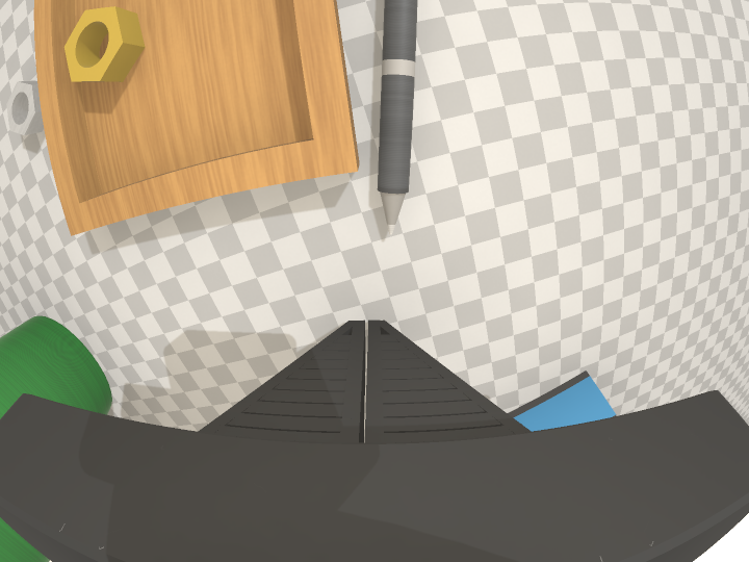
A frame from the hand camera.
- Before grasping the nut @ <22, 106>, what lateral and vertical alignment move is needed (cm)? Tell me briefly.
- You'd go 11.1 cm to the left and 8.0 cm up.
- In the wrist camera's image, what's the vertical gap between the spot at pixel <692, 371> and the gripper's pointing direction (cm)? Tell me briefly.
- It's 3.3 cm down.
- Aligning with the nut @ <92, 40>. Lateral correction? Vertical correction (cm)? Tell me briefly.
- Move 7.2 cm to the left and 9.0 cm up.
